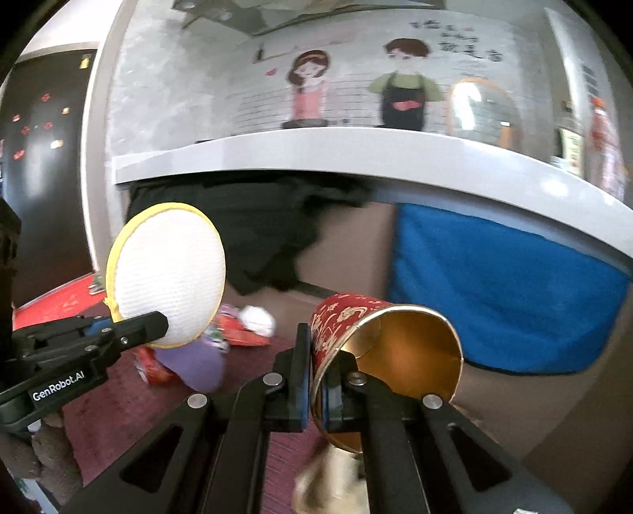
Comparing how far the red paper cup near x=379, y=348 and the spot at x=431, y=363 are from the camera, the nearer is the spot at x=431, y=363.
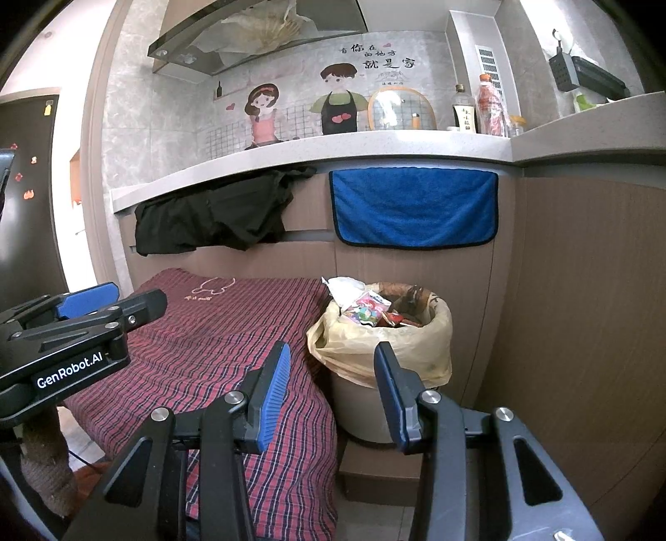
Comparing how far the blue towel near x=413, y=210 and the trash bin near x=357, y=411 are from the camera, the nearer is the trash bin.
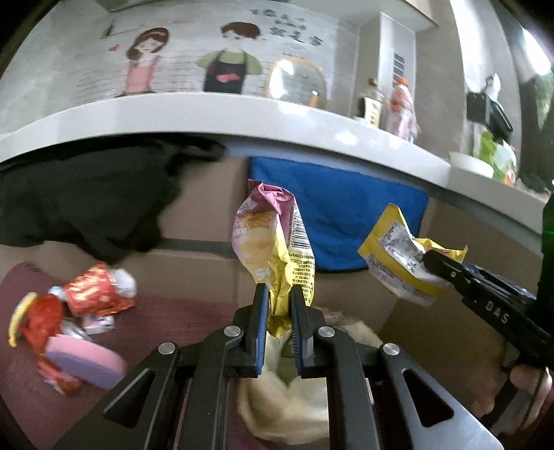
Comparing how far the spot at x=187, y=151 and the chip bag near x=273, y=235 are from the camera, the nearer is the chip bag near x=273, y=235.
